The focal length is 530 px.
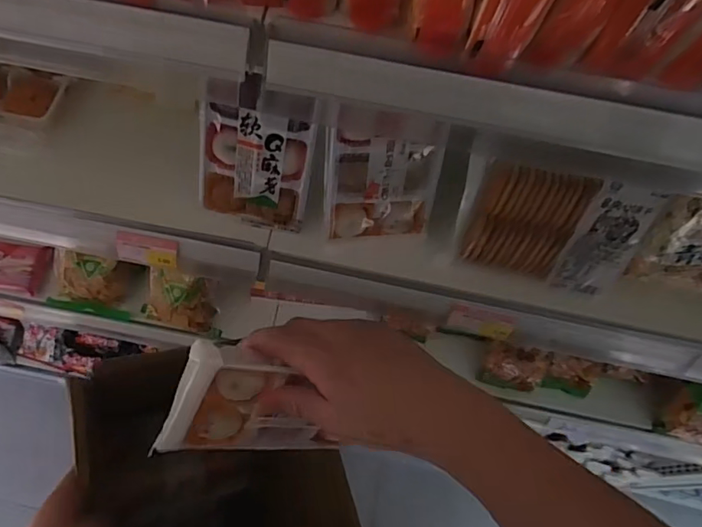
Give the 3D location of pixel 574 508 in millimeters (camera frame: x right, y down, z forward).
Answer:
(152, 170, 381)

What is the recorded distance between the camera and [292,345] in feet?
1.23

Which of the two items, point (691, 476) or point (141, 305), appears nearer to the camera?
point (141, 305)

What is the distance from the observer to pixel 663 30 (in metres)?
0.29

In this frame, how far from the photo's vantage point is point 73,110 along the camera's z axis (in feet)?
1.99

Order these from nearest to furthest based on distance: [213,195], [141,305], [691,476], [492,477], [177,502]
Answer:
[492,477]
[213,195]
[177,502]
[141,305]
[691,476]

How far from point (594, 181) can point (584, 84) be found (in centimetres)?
21.2

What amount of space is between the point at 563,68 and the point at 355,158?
0.785 ft

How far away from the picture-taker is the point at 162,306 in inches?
36.01

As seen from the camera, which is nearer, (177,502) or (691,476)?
(177,502)

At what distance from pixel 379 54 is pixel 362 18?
0.02 meters

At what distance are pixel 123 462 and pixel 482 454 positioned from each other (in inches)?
16.87

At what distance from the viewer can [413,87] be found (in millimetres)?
505

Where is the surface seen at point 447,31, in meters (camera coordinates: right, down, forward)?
(0.049, -0.123, 0.293)

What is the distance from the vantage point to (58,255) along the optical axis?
896mm

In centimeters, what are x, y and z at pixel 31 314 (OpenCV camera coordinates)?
(-60.3, 9.6, 93.9)

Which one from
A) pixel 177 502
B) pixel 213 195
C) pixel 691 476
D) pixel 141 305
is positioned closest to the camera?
pixel 213 195

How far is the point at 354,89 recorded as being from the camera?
1.642 ft

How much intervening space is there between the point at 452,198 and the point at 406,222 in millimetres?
57

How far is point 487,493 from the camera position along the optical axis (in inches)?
15.08

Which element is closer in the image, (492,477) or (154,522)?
(492,477)

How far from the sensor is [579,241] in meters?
0.56

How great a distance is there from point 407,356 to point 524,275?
0.26 meters
